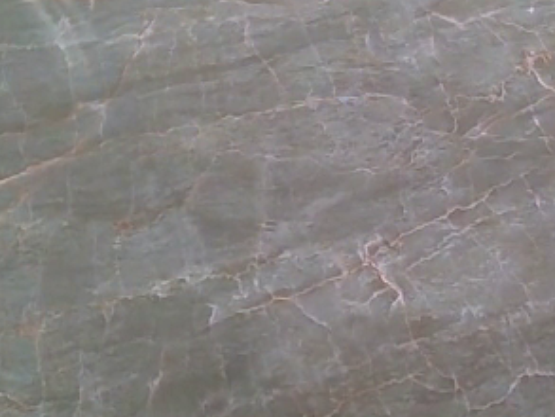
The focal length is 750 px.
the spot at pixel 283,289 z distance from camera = 8 inches
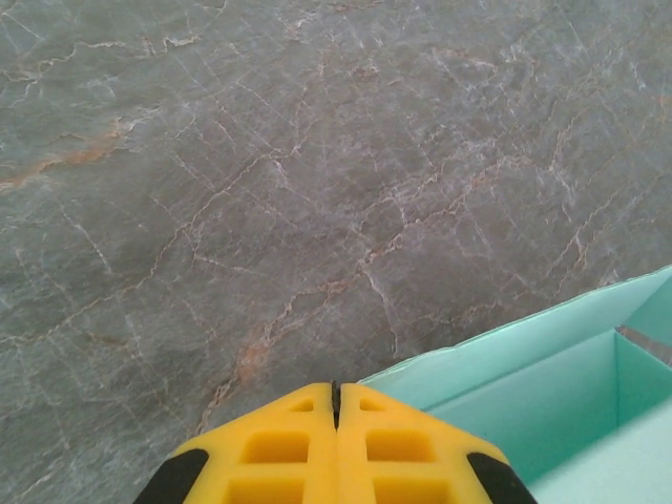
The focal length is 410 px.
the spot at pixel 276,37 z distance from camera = 8 inches
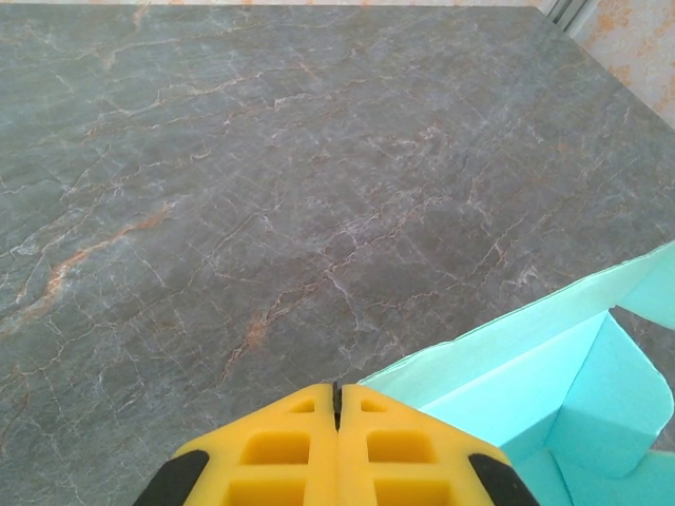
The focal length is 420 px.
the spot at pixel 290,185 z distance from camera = 12 inches
